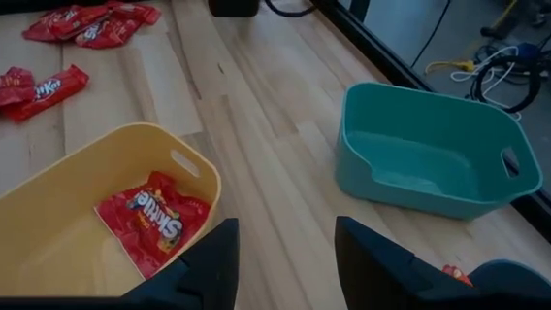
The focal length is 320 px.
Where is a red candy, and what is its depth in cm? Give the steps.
Pixel: (65, 84)
Opposite edges: (8, 115), (84, 73)
Apparent size = √((84 - 8)² + (115 - 73)²) = 87 px
Actual size ≈ 8.8 cm
Distance from the camera = focal length · actual size / apparent size = 320 · 8.8 / 87 = 32.4 cm
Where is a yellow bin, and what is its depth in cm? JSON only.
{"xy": [35, 247], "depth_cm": 23.6}
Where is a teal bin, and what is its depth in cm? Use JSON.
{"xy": [425, 141], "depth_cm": 32.6}
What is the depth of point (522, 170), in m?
0.256
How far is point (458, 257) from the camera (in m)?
0.258
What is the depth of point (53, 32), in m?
0.404
